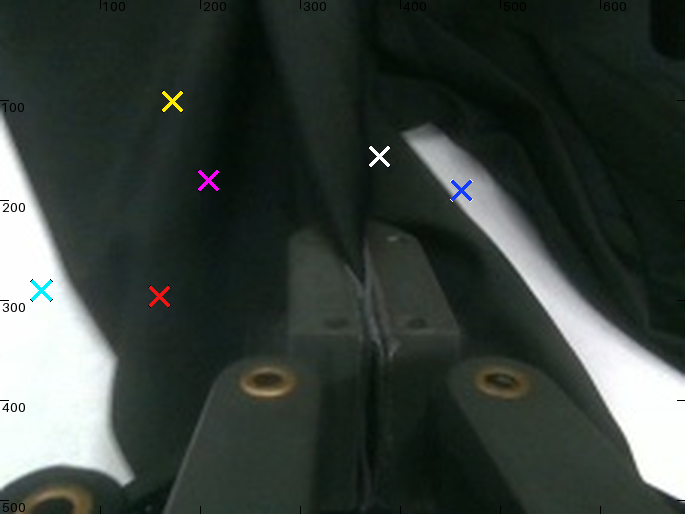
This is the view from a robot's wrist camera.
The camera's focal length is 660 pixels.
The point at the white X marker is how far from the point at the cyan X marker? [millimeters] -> 90 millimetres or so.
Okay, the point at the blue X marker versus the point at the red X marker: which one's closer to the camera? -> The point at the red X marker, I think.
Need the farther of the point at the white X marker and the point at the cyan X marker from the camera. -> I'd go with the point at the white X marker.
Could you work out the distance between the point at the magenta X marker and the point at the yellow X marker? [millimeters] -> It comes to 24 millimetres.
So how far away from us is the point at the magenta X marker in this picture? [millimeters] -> I'd estimate 149 millimetres.
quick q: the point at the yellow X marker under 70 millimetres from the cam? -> No
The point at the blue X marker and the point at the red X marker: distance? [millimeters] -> Just about 101 millimetres.
